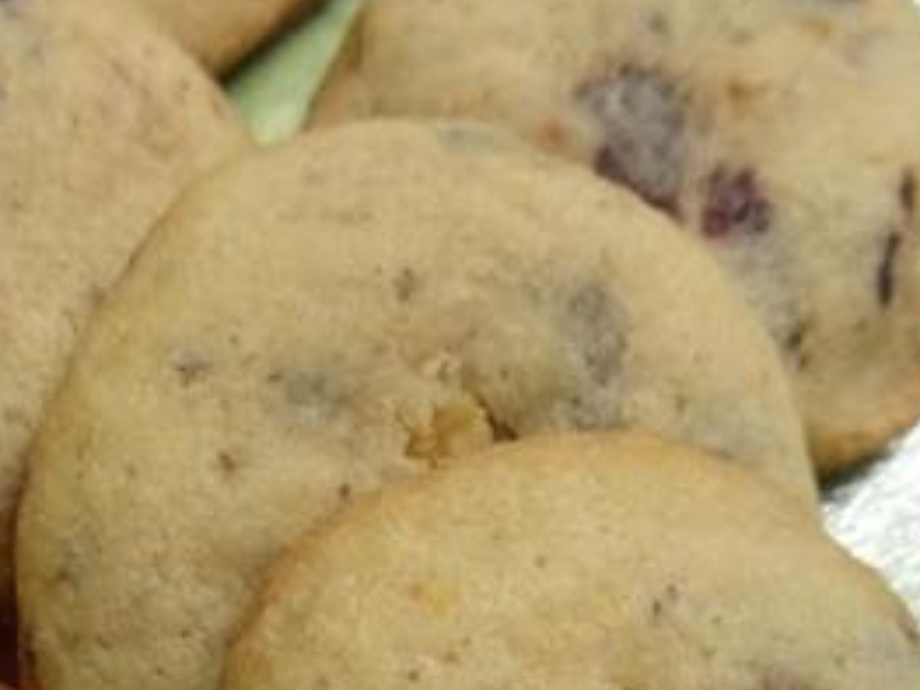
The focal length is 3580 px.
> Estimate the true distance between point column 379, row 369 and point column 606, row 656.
Approximately 31 millimeters.
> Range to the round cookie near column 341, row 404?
267 millimeters, roughly.
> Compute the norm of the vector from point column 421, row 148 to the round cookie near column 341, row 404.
Close to 23 millimeters.
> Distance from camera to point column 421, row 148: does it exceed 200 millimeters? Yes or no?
yes
